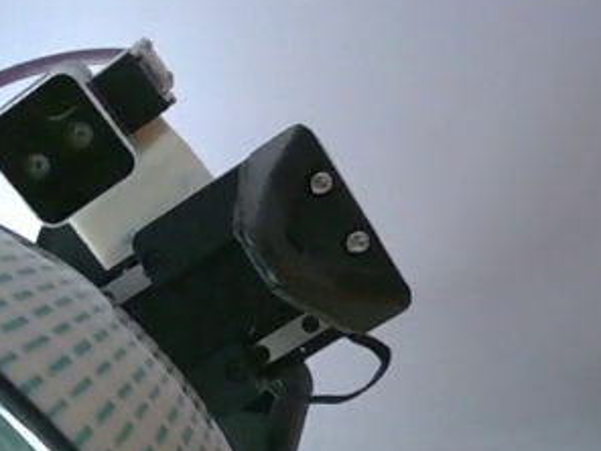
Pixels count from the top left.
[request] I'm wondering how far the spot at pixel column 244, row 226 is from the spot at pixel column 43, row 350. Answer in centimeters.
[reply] 12.3 centimeters
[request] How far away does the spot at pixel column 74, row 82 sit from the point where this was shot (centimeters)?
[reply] 26.1 centimeters
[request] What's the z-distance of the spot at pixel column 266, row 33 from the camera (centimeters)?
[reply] 67.1 centimeters
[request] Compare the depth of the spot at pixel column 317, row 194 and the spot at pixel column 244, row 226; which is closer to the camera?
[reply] the spot at pixel column 244, row 226
